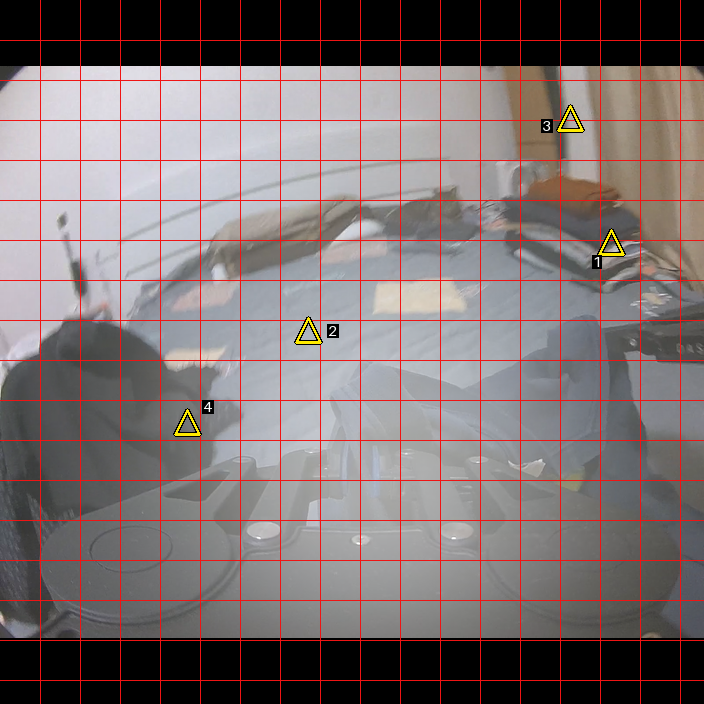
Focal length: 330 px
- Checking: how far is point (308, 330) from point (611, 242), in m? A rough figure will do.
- ~0.71 meters
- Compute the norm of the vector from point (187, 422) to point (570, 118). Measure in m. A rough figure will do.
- ~2.11 meters
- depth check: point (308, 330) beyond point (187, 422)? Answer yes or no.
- yes
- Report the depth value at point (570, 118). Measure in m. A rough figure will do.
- ~1.19 meters
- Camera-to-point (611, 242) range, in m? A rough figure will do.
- ~0.56 meters
